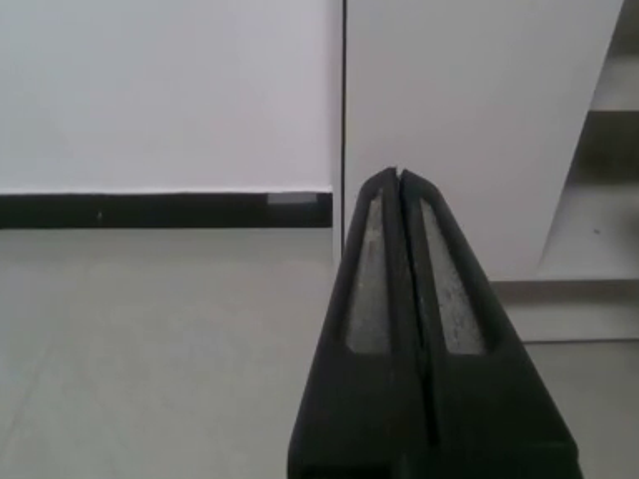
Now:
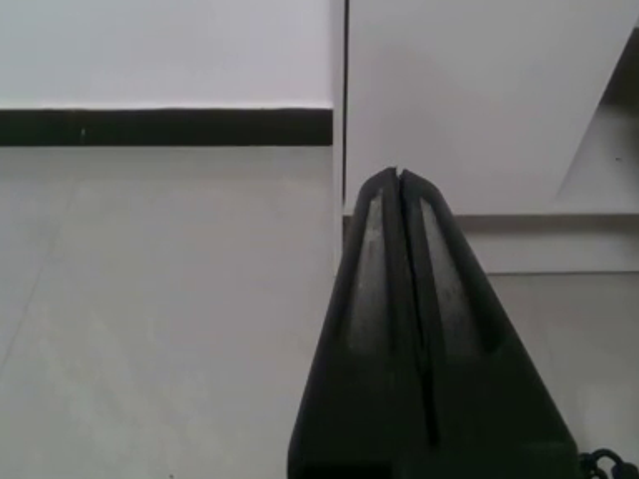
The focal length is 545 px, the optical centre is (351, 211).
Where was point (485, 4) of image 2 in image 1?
[461, 89]
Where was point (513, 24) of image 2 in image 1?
[486, 106]
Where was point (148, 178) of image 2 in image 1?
[159, 257]
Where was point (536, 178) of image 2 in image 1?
[519, 245]
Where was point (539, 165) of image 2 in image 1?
[521, 232]
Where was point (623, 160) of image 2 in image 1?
[600, 231]
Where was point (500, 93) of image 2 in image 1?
[479, 166]
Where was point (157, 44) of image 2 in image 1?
[174, 134]
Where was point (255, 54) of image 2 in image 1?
[262, 142]
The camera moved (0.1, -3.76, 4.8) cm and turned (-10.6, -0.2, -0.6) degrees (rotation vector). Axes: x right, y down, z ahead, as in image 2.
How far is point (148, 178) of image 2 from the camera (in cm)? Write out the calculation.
Same point in image 1: (159, 257)
Lens distortion: small
Corrected for the turn = (159, 257) rotated by (10.6, 0.2, 0.6) degrees = (161, 154)
Shift in y = 154 - 178 = -24 px
Pixels from centre = 154 - 211 = -57 px
Depth = (focal length * move down - pixels from centre * move ahead) / shift = (545 * (-3.76) - (-57) * 4.8) / (-24) = (-2049.2 - (-273.6)) / (-24) = -1775.6 / (-24) = 74.0 cm
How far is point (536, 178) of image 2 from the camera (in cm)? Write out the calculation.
Same point in image 1: (519, 245)
Lens distortion: small
Corrected for the turn = (519, 245) rotated by (10.6, 0.2, 0.6) degrees = (522, 146)
Shift in y = 146 - 178 = -32 px
Pixels from centre = 146 - 211 = -65 px
Depth = (focal length * move down - pixels from centre * move ahead) / shift = (545 * (-3.76) - (-65) * 4.8) / (-32) = (-2049.2 - (-312)) / (-32) = -1737.2 / (-32) = 54.3 cm
